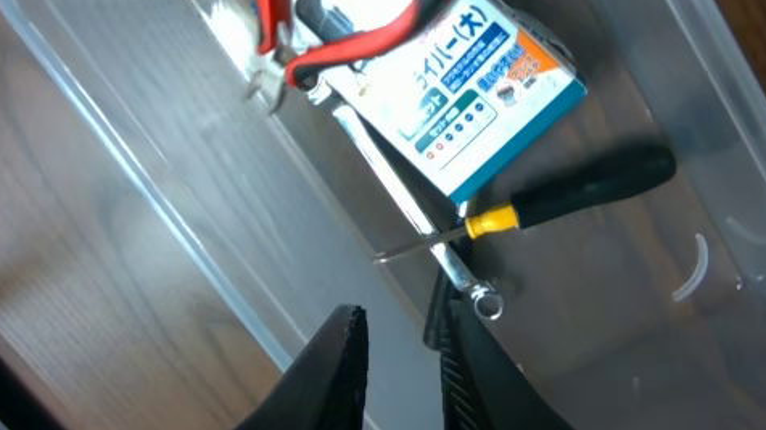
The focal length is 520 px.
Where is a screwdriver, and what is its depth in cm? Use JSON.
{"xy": [633, 169], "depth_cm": 24.4}
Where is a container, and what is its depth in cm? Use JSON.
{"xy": [691, 329], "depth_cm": 27.9}
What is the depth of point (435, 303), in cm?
28.4
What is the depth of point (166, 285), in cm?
31.4
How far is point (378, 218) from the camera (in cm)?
28.4
